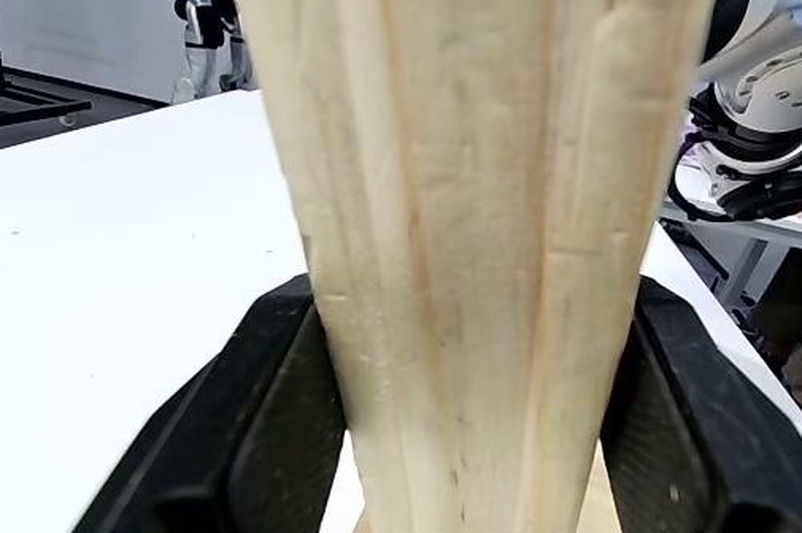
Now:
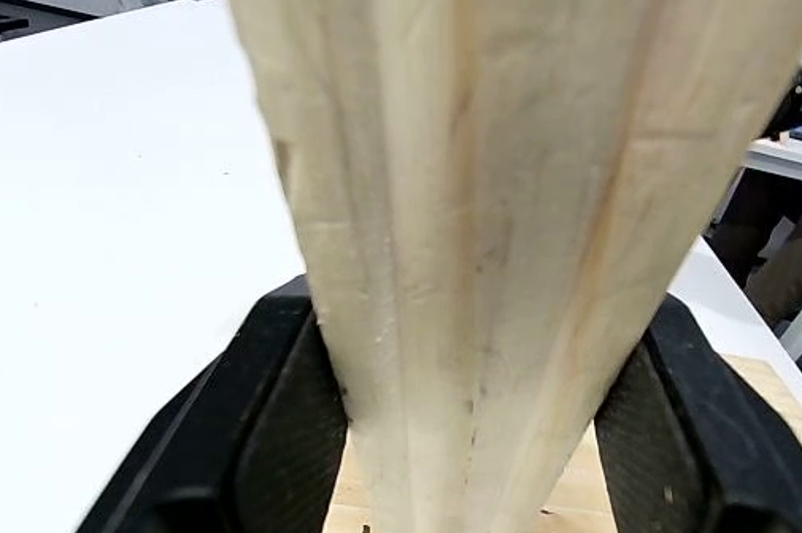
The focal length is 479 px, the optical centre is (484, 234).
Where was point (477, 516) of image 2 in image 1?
out of view
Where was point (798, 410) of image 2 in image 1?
out of view
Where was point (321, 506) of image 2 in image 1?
on the gripper
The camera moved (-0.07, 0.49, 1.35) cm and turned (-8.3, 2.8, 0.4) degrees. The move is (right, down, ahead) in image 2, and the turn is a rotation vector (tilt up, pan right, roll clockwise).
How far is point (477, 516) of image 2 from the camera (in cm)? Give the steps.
Match in image 1: out of view, so can't triangulate
Depth ≈ 9.6 cm
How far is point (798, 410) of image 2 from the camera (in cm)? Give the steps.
Match in image 1: out of view, so can't triangulate
Depth ≈ 28.8 cm
